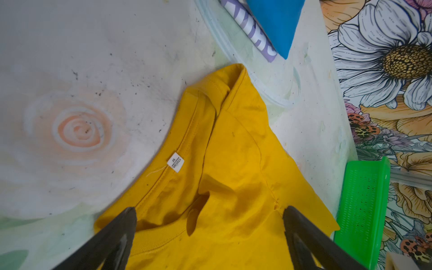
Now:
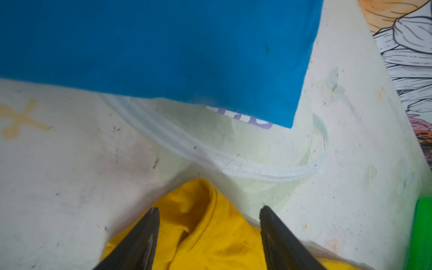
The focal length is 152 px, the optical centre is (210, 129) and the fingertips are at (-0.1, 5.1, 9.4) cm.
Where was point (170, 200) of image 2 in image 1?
[217, 75]
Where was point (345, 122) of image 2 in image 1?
[310, 82]
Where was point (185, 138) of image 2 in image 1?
[229, 45]
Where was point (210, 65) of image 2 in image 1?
out of view
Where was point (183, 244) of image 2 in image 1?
[226, 100]
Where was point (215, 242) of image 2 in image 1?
[245, 97]
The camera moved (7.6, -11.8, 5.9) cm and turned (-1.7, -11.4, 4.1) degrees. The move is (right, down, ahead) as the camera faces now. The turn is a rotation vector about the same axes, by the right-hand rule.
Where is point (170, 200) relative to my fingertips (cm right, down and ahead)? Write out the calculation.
Same point in image 1: (217, 75)
Lens distortion: small
Corrected for the turn = (217, 75) rotated by (1.7, 11.4, -4.1) degrees = (244, 67)
Parallax in y = 67 − 200 = -133 px
Pixels from centre = 67 − 129 = -62 px
Depth = (focal length × move down − pixels from centre × move ahead) ÷ parallax = (152 × (-11.8) − (-62) × 5.9) ÷ (-133) = (-1793.6 − (-365.8)) ÷ (-133) = -1427.8 ÷ (-133) = 10.7 cm
Right of the camera ≈ -2.8 cm
Down from the camera ≈ 4.6 cm
Offset = (right, down, depth) − fingertips = (-2.8, 4.6, 10.7) − (-0.1, 5.1, 9.4) = (-2.7, -0.5, 1.3) cm
If I closed now, would that point be between the fingertips? maybe
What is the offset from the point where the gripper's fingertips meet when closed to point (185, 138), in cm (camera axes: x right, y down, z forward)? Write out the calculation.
Same point in image 1: (229, 45)
Lens distortion: small, but non-square pixels can throw off triangulation
Depth ≈ 12.8 cm
Right of the camera = (x − centre x) × depth ÷ focal length = (185 − 210) × 12.8 ÷ 152 = -2.1 cm
Down from the camera = (y − centre y) × depth ÷ focal length = (138 − 129) × 12.8 ÷ 152 = 0.8 cm
Offset = (right, down, depth) − fingertips = (-2.1, 0.8, 12.8) − (-0.1, 5.1, 9.4) = (-2.0, -4.3, 3.4) cm
If I closed now, would that point be between the fingertips? no
